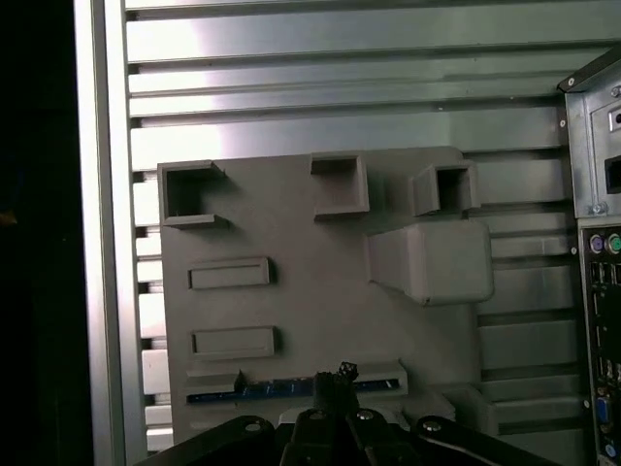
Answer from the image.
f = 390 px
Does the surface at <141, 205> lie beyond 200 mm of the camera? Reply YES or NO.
YES
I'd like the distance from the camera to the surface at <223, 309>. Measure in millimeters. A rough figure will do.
265
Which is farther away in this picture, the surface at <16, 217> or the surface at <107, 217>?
surface at <16, 217>
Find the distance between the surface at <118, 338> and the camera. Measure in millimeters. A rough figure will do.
273
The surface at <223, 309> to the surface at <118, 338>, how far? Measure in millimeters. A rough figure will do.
81
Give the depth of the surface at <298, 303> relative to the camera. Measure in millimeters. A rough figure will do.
267
